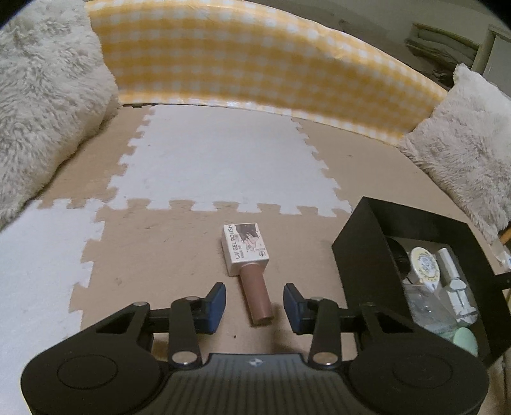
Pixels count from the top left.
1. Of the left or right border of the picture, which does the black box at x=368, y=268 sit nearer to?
right
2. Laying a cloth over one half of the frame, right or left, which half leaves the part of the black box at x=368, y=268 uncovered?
left
